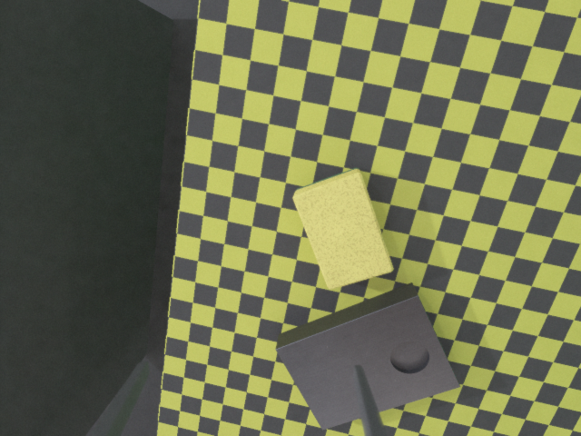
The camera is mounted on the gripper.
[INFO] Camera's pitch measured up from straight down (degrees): 18°
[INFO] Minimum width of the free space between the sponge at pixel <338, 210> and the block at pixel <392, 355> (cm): 3.3 cm
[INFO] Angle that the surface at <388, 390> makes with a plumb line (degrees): 90°
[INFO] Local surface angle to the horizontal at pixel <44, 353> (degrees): 90°
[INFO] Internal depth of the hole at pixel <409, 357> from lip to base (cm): 0.6 cm
